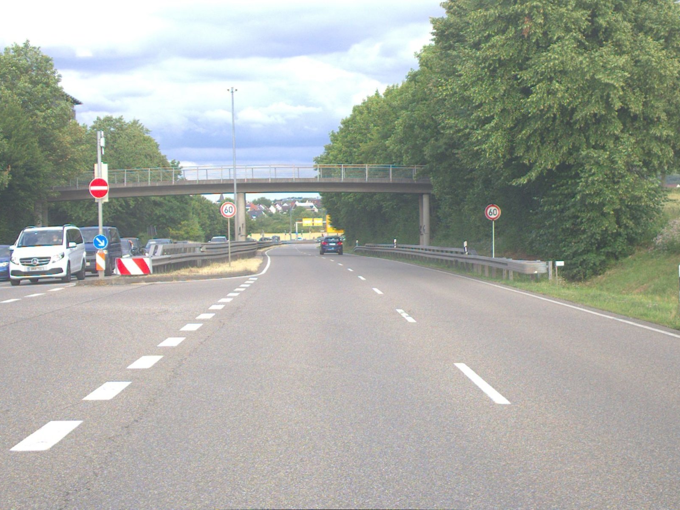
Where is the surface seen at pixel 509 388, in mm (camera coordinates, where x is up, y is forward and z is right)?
(-1304, 14356, 1669)

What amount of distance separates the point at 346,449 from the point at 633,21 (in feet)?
132

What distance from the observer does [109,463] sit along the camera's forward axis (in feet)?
31.3

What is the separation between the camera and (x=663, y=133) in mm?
46959

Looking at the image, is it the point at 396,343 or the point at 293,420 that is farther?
the point at 396,343

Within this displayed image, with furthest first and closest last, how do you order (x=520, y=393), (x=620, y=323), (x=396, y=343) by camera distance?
(x=620, y=323), (x=396, y=343), (x=520, y=393)

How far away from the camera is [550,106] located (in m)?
46.0

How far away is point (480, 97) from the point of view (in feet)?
159

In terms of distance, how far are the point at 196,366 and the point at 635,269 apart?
31042 millimetres

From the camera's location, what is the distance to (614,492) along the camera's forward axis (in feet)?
28.5

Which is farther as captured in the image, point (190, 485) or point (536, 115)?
point (536, 115)

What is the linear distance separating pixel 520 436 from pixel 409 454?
50.0 inches

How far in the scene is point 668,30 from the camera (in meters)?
48.3

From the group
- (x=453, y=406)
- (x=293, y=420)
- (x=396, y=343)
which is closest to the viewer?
(x=293, y=420)

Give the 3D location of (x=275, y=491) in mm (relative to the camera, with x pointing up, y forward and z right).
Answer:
(-1376, 8511, -378)

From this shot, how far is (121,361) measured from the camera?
56.0 feet

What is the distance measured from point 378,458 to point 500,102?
126 ft

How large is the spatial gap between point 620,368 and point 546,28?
31184mm

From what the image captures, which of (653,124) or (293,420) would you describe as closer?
(293,420)

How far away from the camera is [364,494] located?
8.44 metres

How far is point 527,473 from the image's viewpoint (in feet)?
30.5

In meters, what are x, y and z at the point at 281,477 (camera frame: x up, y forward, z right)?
(-1.37, 9.06, -0.37)

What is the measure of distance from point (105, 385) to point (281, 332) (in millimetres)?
7376
